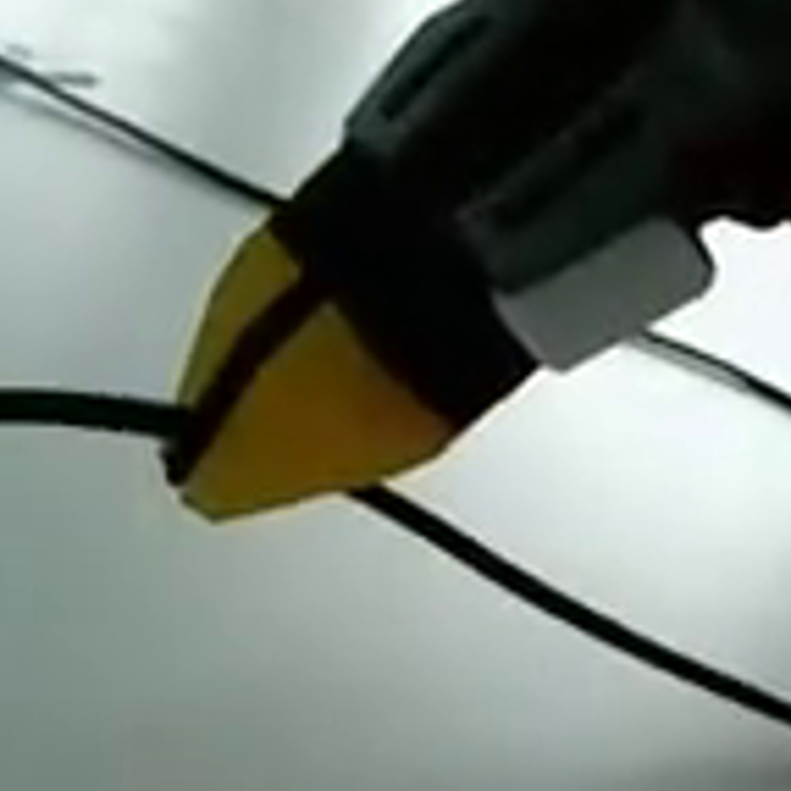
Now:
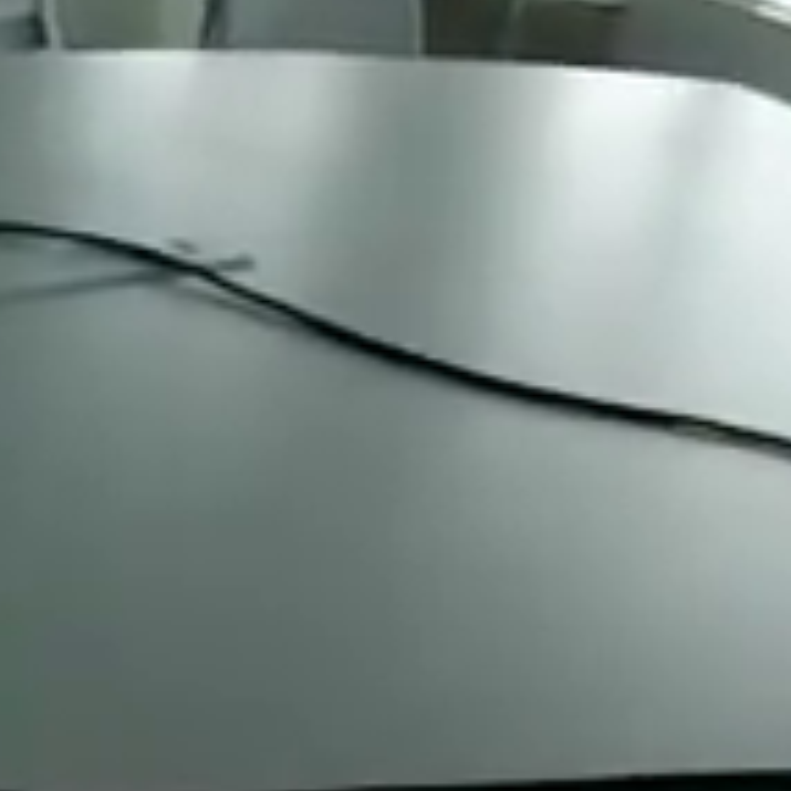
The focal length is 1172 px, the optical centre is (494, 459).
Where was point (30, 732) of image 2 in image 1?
out of view
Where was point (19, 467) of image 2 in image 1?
out of view
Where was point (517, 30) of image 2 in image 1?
out of view
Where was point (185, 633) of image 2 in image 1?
out of view
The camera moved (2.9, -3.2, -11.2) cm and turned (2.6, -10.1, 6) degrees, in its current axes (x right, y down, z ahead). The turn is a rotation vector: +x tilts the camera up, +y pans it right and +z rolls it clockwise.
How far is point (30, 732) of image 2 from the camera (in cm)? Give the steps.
Match in image 1: out of view, so can't triangulate
Depth by eye ≈ 33.8 cm
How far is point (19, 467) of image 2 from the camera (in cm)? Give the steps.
Match in image 1: out of view, so can't triangulate
Depth by eye ≈ 46.7 cm
